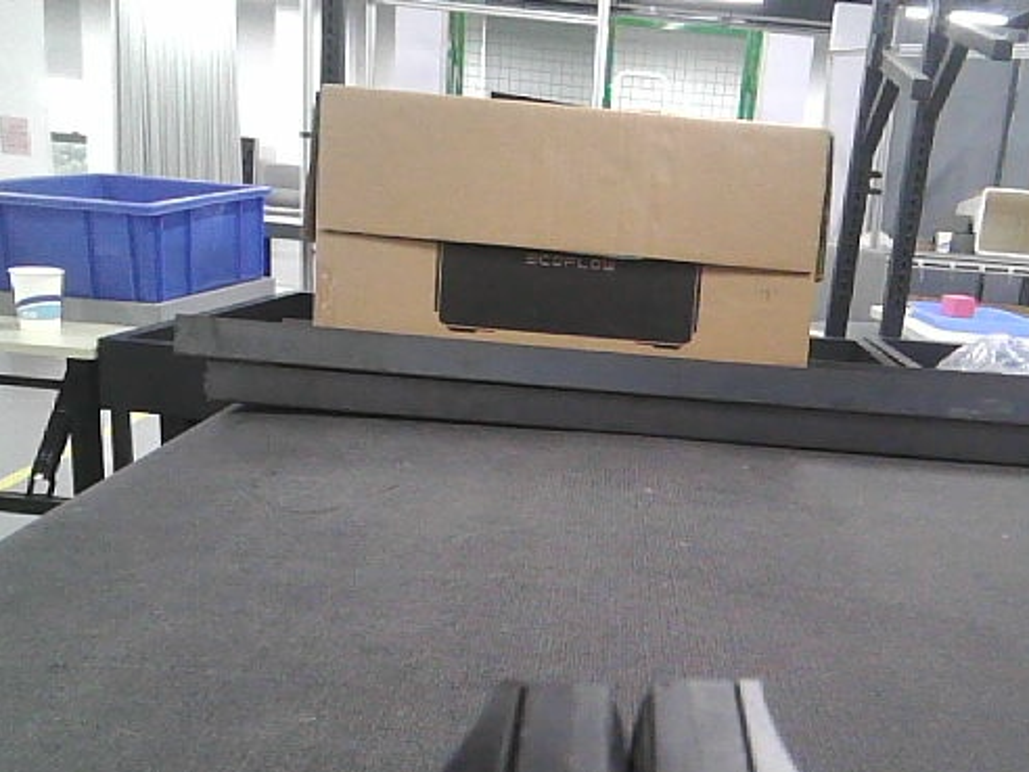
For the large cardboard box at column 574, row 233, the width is 0.7 ft.
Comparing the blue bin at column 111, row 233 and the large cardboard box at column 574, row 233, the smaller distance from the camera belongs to the large cardboard box.
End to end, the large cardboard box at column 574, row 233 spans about 1.5 ft.
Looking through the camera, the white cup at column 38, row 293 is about 4.6 ft away.
